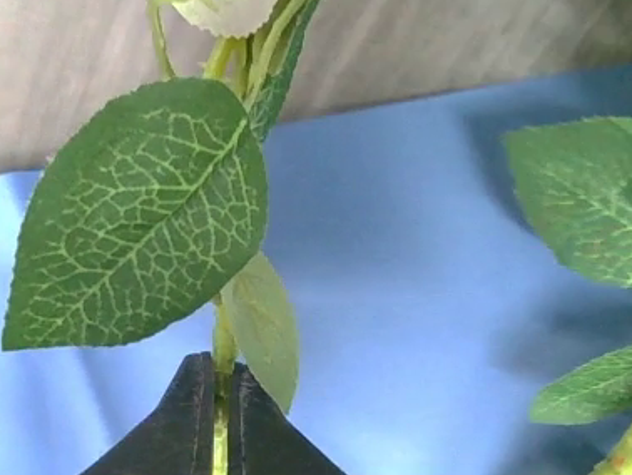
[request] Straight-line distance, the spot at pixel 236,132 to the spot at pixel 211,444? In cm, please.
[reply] That's roughly 4.7 centimetres.
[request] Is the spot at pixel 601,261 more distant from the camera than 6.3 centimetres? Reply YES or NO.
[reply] YES
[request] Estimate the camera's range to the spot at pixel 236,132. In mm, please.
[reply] Depth: 100 millimetres.
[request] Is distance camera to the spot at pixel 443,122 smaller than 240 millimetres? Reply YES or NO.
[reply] YES
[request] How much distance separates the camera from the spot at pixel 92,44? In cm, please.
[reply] Its depth is about 16.3 centimetres.
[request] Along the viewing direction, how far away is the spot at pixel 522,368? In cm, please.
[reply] 15.9 centimetres.
